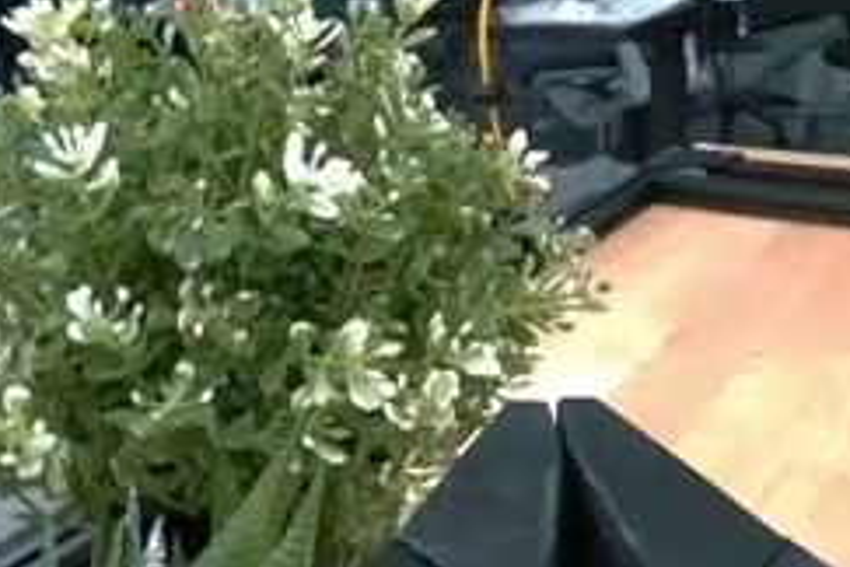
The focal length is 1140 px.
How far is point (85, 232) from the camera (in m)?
0.254
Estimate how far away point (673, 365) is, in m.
0.575
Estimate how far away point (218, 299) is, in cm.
25.7
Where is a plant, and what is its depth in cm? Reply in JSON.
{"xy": [215, 320], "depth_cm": 25.3}
